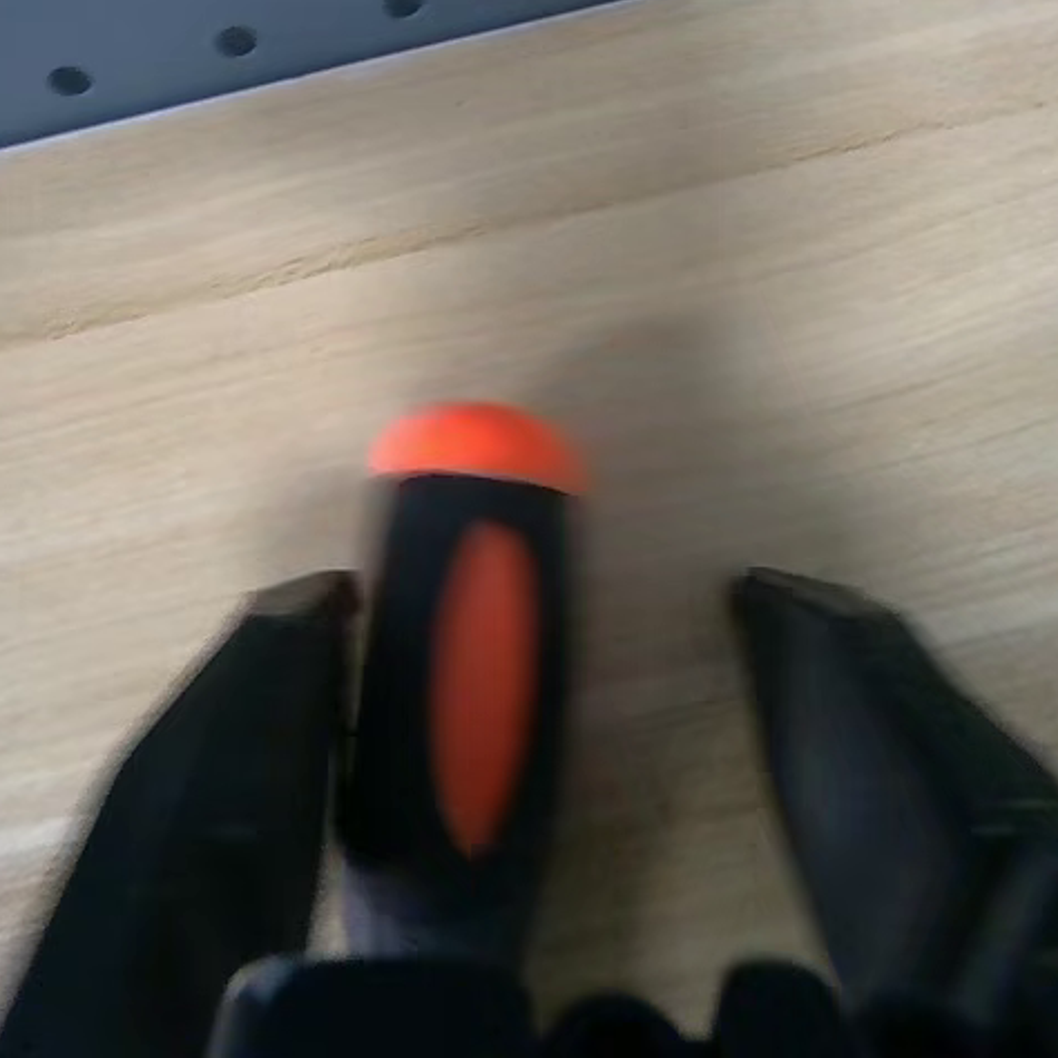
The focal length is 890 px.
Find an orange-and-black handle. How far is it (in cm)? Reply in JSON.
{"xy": [449, 795], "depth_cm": 8.9}
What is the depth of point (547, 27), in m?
0.141
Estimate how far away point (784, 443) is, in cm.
12.1
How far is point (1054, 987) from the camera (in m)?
0.057
